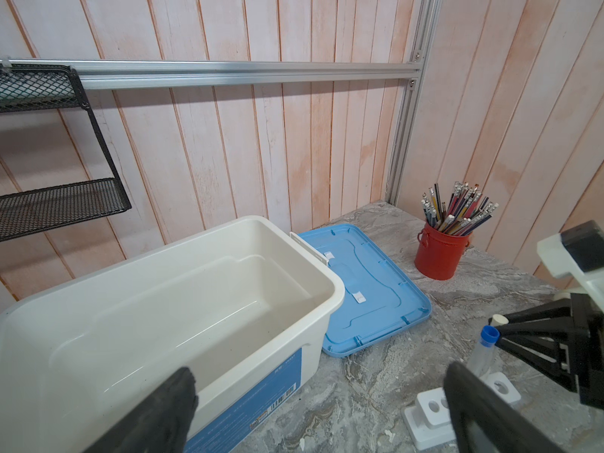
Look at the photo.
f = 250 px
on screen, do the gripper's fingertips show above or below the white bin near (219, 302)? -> Below.
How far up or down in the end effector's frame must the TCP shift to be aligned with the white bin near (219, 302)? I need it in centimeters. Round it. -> 22cm down.
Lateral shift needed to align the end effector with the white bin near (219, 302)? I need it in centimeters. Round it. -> 17cm to the left.
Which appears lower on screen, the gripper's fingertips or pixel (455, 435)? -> Pixel (455, 435).
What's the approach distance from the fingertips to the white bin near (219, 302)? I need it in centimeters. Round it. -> 29cm.
